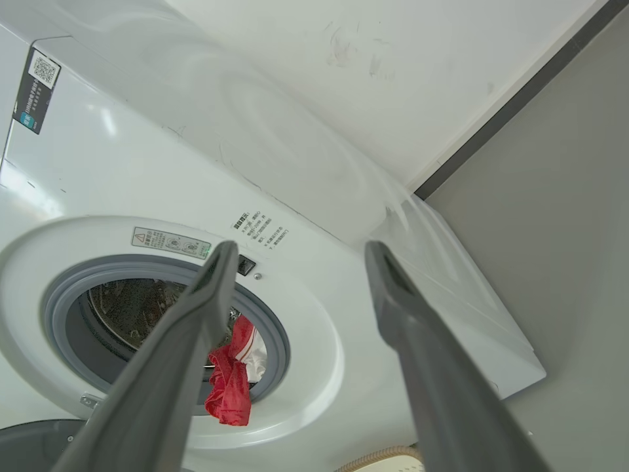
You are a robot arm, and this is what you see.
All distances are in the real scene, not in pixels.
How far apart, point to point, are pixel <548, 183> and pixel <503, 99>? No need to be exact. approximately 28cm
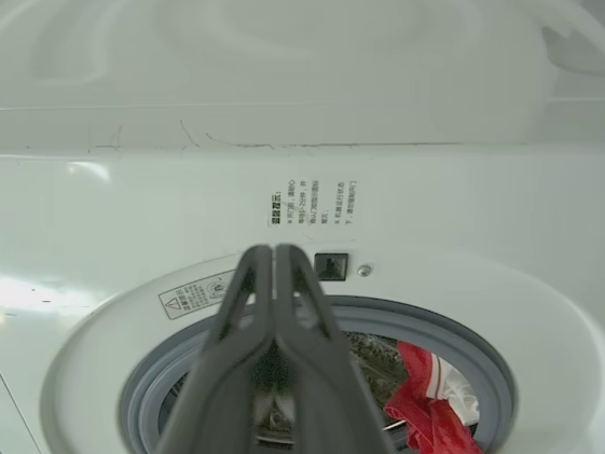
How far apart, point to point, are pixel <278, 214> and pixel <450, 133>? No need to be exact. approximately 10cm
